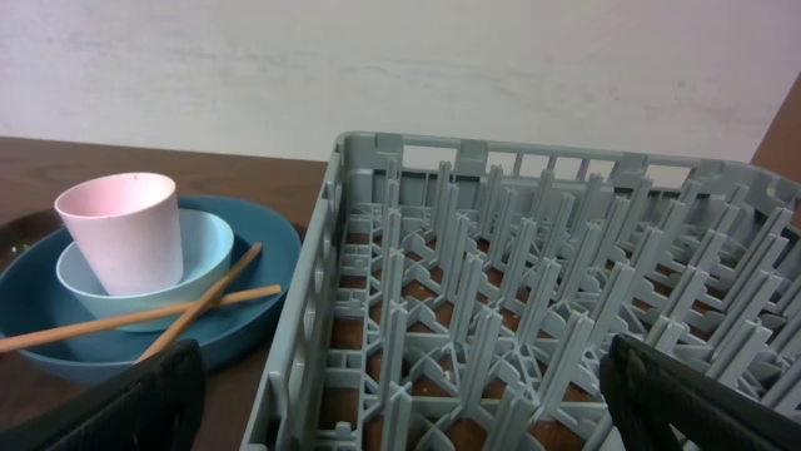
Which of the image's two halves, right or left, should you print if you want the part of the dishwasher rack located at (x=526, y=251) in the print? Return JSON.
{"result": "right"}
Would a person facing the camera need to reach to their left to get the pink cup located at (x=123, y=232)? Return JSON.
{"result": "no"}
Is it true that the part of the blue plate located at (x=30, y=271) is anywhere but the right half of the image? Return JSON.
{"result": "yes"}
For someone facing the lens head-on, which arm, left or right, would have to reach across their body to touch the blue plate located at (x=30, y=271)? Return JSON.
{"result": "left"}
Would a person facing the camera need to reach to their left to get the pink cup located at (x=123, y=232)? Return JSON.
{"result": "no"}
